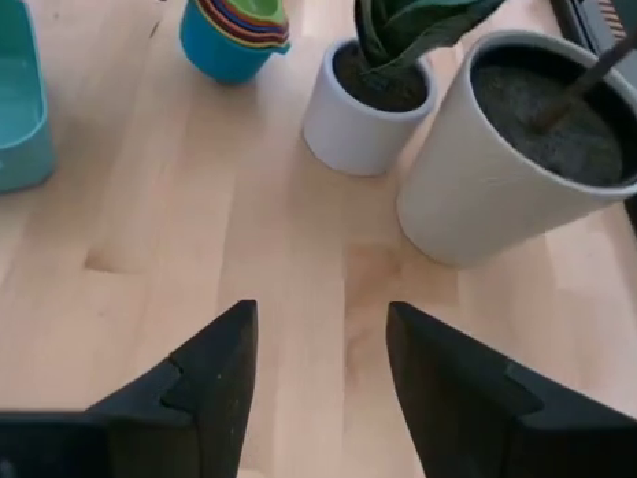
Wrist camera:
Depth of pixel (x=328, y=58) minus depth of pixel (x=10, y=173)? Answer: 3.0 in
Depth of pixel (x=63, y=129) minus depth of pixel (x=256, y=438)? Answer: 2.5 in
Quick one: depth of pixel (x=130, y=165)? Answer: 13.4 in
Depth reading at pixel (x=599, y=103)? Answer: 12.6 in
